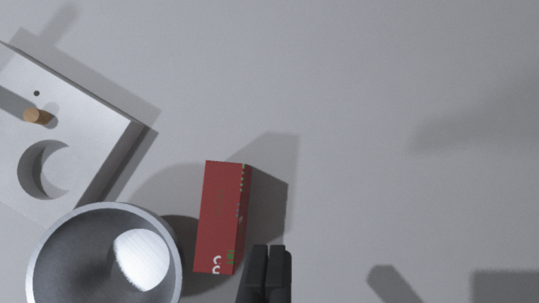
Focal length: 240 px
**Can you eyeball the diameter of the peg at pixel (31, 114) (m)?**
0.01 metres

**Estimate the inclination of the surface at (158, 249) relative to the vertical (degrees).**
90°

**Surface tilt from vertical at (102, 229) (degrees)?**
42°

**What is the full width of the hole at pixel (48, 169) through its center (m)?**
0.05 metres

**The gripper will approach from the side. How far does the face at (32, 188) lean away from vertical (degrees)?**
1°

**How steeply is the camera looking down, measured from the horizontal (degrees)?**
83°

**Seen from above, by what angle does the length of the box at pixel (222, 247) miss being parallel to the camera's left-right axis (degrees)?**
84°

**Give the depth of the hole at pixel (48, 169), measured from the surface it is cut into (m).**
0.01 metres

